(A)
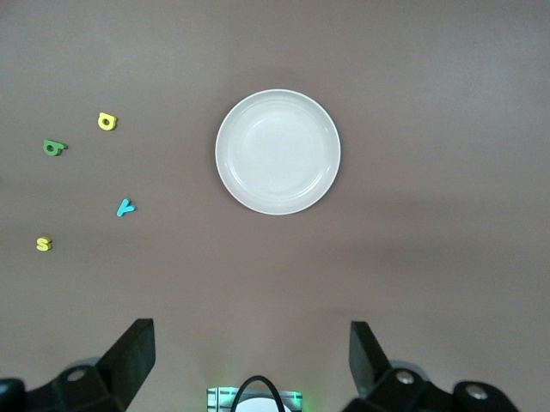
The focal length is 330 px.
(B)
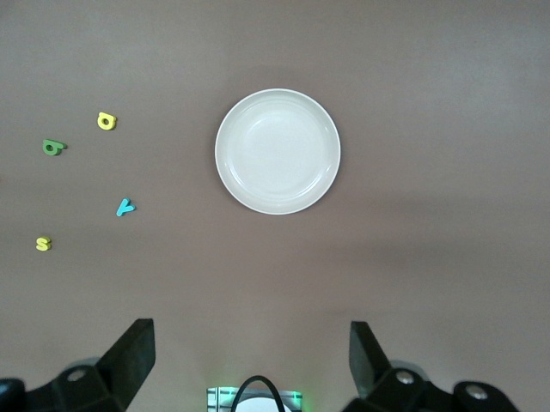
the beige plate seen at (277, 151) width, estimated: 0.20 metres
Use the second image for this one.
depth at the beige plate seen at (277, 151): 0.54 metres
